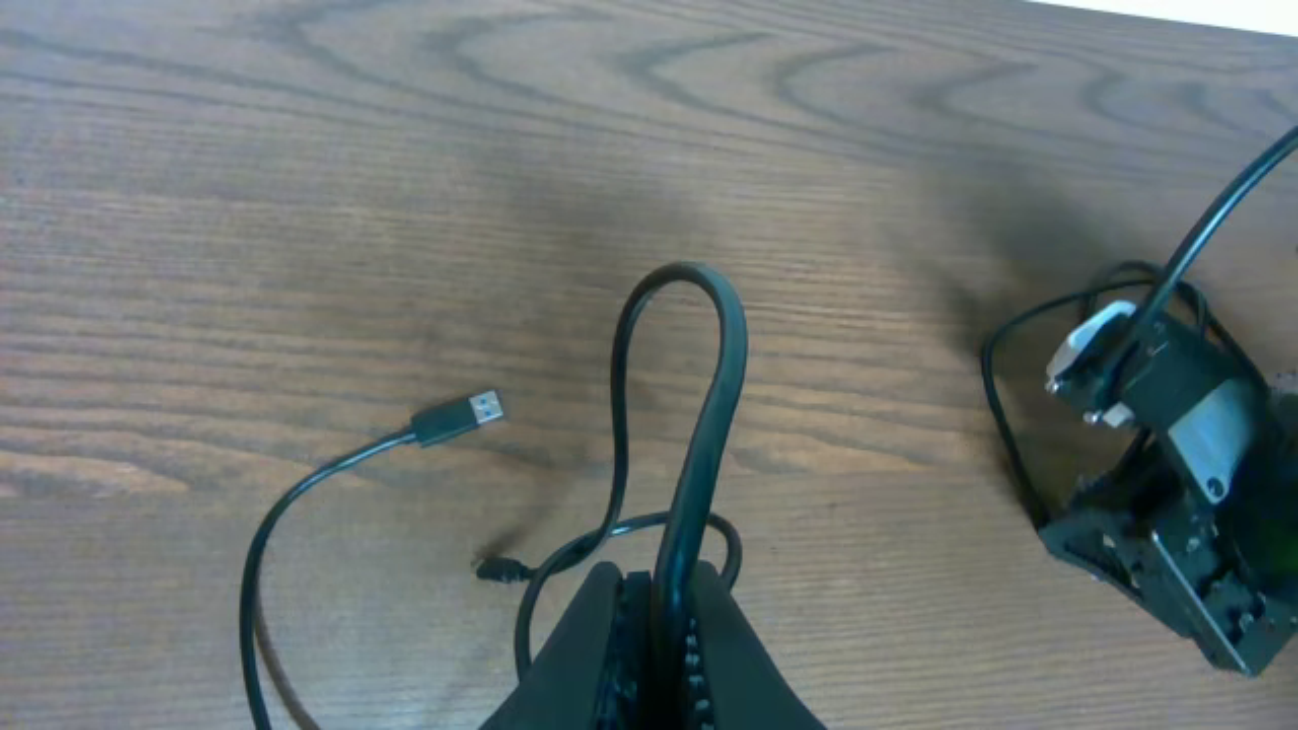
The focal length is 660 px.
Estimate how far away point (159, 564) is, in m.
0.261
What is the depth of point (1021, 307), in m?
0.391
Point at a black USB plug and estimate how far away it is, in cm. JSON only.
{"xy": [443, 422], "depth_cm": 29.9}
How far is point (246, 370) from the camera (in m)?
0.293
